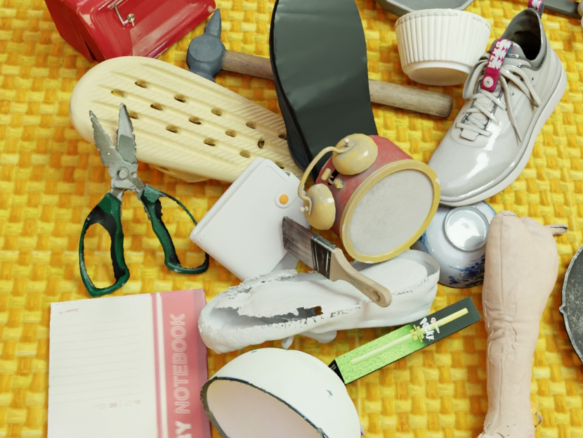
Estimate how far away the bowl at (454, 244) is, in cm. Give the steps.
Edge pixels: (455, 207), (455, 288)
Real size across the view ≈ 9.0 cm
Apparent size = 288 − 207 = 81 px
Focal length ≈ 640 px
Distance = focal length × real size ÷ apparent size = 640 × 9.0 ÷ 81 = 71.1 cm
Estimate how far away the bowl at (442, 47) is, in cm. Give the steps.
Edge pixels: (395, 31), (490, 31)
Real size across the view ≈ 11.5 cm
Apparent size = 490 − 395 = 95 px
Distance = focal length × real size ÷ apparent size = 640 × 11.5 ÷ 95 = 77.5 cm
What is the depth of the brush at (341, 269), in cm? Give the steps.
Edge pixels: (282, 231), (391, 301)
Real size across the view ≈ 12.6 cm
Apparent size = √((391 − 282)² + (301 − 231)²) = 130 px
Distance = focal length × real size ÷ apparent size = 640 × 12.6 ÷ 130 = 62.0 cm
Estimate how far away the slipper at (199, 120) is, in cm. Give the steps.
Edge pixels: (77, 82), (301, 174)
Real size across the view ≈ 26.4 cm
Apparent size = √((301 − 77)² + (174 − 82)²) = 242 px
Distance = focal length × real size ÷ apparent size = 640 × 26.4 ÷ 242 = 69.8 cm
